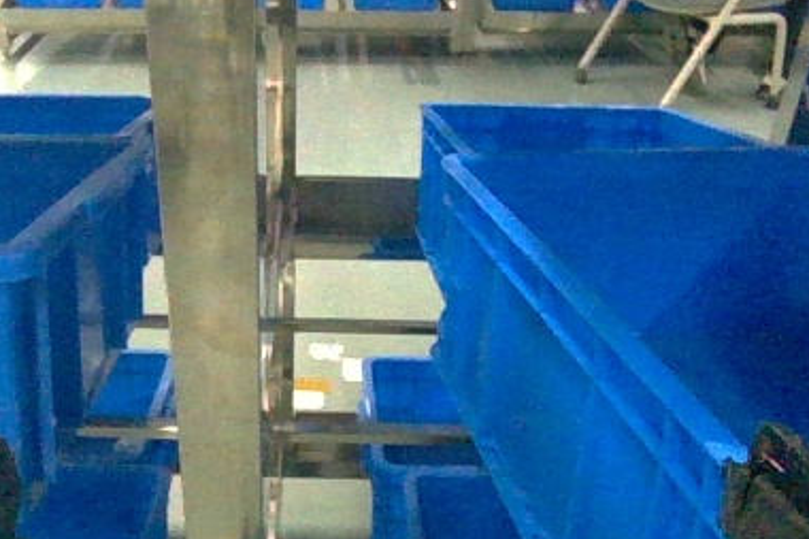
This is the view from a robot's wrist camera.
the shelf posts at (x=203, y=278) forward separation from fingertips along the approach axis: 21.6 cm
